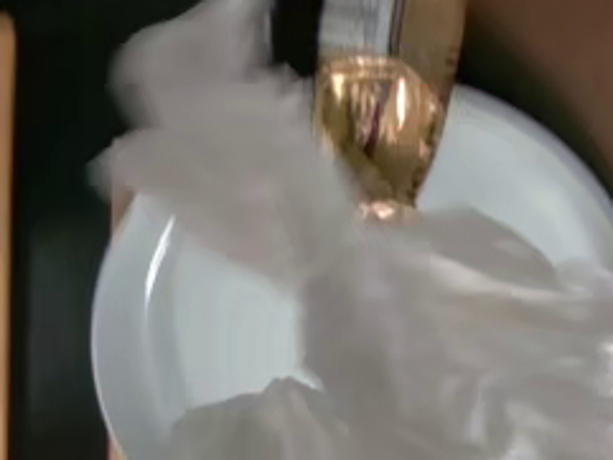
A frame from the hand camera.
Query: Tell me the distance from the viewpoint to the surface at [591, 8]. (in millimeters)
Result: 271 millimeters or so.
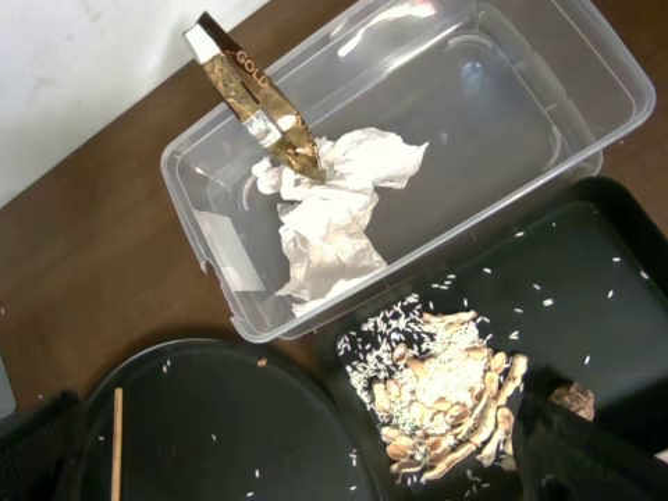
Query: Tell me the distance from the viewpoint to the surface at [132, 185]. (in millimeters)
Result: 501 millimeters or so.
